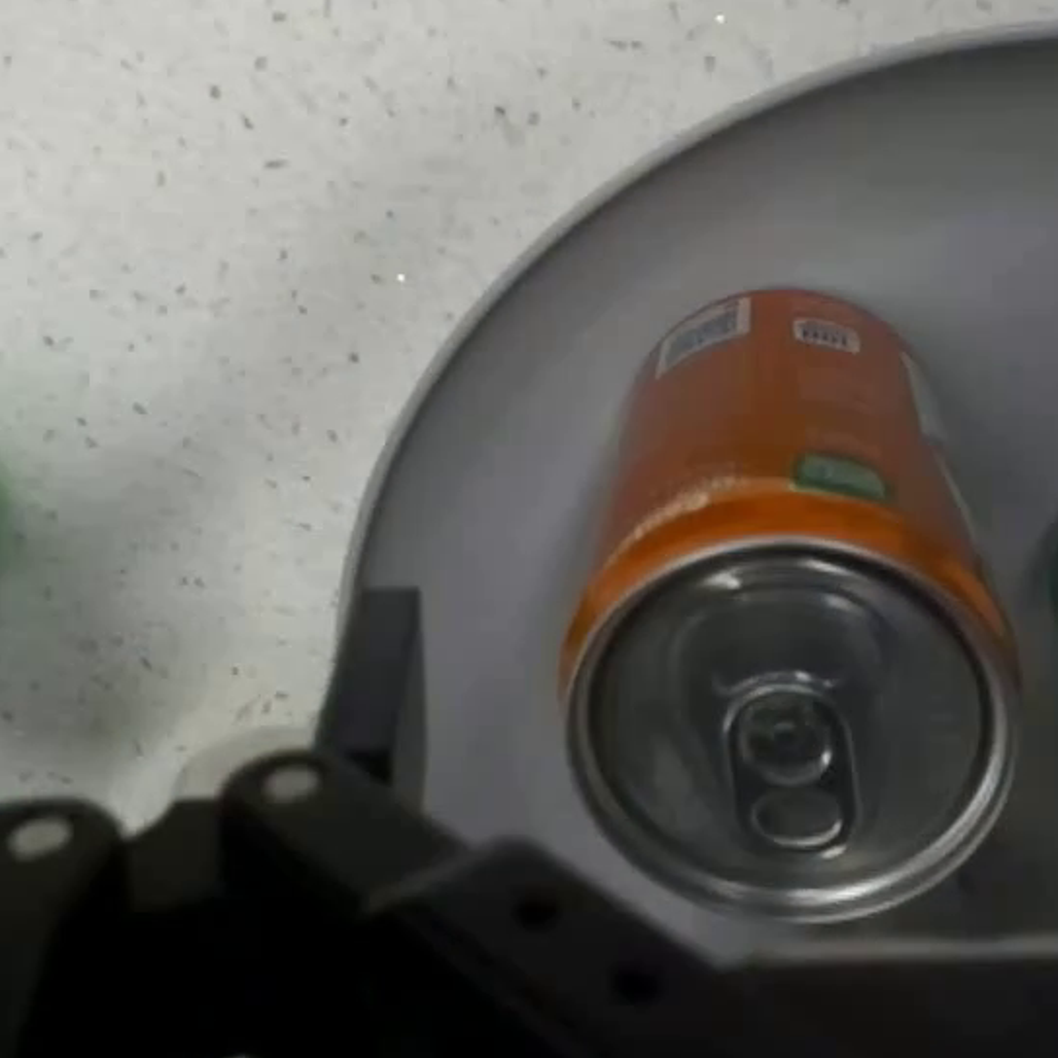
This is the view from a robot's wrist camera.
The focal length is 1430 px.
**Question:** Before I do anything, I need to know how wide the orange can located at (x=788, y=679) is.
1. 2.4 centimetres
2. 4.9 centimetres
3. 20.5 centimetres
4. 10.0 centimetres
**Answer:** 2.

